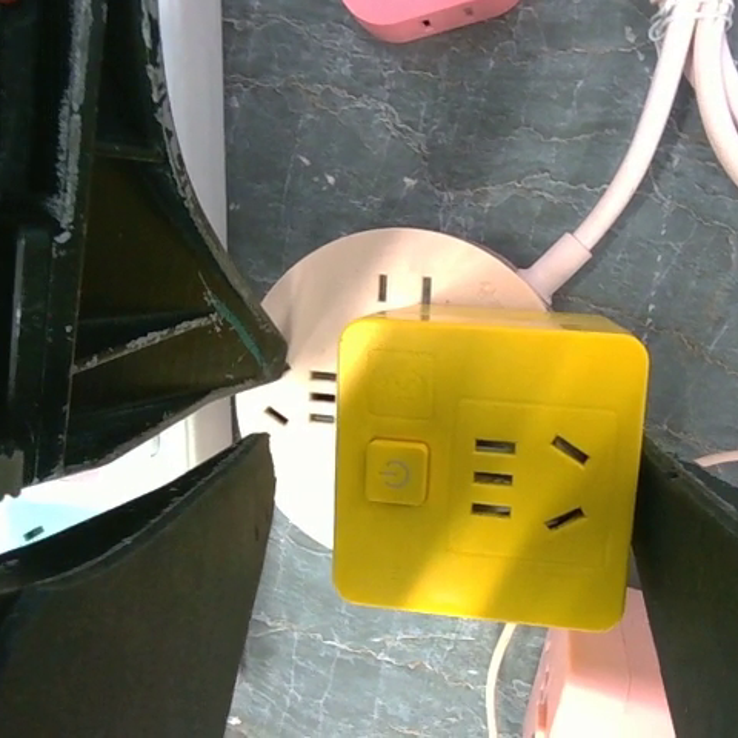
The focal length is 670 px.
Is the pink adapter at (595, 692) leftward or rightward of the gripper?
right

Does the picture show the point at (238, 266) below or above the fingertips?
above

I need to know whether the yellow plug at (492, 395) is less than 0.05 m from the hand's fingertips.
yes

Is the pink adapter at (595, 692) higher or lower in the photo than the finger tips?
lower

